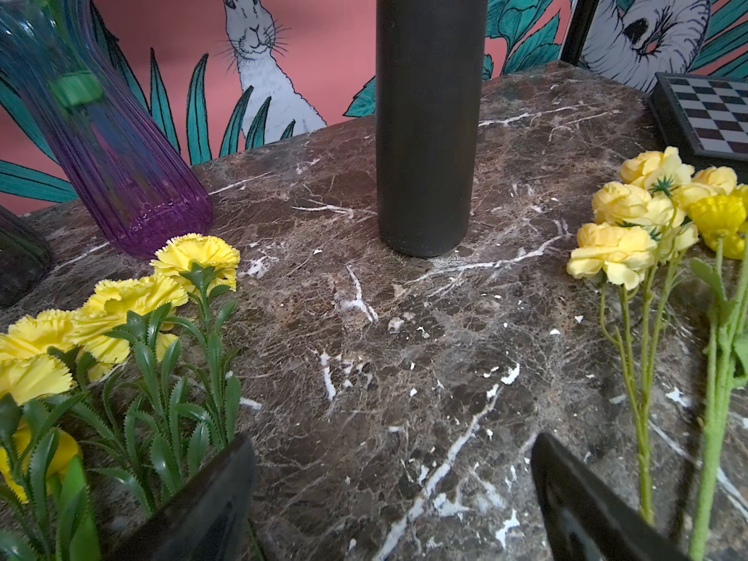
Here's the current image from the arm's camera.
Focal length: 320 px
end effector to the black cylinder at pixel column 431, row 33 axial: 7.0 inches
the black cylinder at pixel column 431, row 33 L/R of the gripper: Right
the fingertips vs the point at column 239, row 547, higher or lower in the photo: Higher
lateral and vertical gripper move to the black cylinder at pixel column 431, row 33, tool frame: Right: 1.0 inches and up: 4.9 inches
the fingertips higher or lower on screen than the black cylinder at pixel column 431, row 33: Lower
